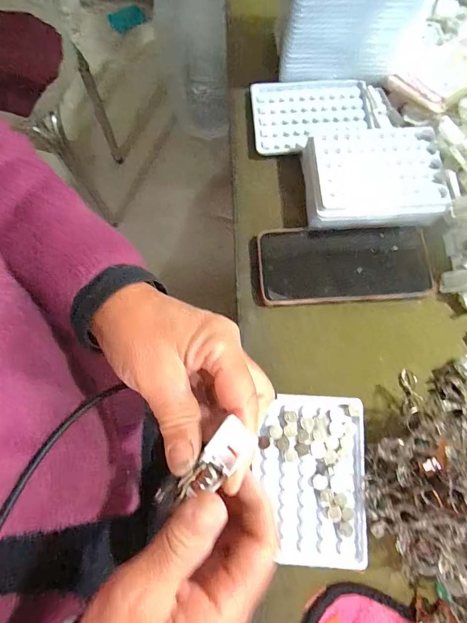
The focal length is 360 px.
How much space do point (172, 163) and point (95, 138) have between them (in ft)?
0.867

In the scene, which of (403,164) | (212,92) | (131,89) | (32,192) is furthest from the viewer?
(131,89)

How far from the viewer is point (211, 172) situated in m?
1.188

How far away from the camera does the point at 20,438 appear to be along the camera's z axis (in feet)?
0.674

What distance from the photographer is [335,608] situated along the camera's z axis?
28.1 centimetres

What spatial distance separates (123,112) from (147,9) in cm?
58.4

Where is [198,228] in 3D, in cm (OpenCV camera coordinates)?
(-12.0, -27.8, 120.7)

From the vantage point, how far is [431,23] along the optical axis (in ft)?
1.461

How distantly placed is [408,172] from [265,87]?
0.192m

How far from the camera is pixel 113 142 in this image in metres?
1.217

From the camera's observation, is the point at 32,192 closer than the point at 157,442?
Yes

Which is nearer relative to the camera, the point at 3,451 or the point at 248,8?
the point at 3,451

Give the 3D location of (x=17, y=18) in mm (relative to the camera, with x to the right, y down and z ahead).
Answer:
(-458, -621, 757)

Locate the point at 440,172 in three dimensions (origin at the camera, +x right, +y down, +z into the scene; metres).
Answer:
(0.199, -0.134, 0.345)

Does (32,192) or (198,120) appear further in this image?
(198,120)

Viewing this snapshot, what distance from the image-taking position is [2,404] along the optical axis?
7.38 inches

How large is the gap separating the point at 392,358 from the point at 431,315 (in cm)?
6.0

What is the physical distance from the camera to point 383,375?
336 millimetres

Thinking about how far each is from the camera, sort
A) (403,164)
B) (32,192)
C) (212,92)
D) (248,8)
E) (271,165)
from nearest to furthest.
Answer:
1. (32,192)
2. (403,164)
3. (271,165)
4. (248,8)
5. (212,92)

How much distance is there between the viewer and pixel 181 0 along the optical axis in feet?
3.756

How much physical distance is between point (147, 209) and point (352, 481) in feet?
3.779

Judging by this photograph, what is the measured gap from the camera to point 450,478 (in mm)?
259

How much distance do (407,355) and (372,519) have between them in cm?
14.7
